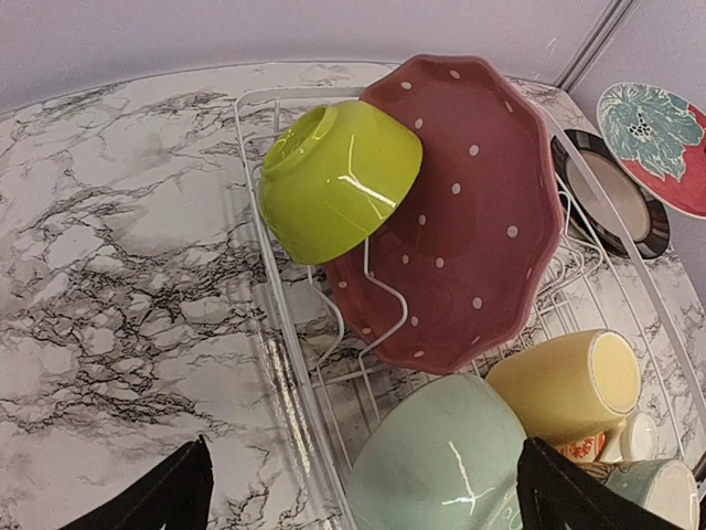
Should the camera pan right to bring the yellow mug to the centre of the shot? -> yes
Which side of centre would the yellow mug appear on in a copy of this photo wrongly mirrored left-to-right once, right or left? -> left
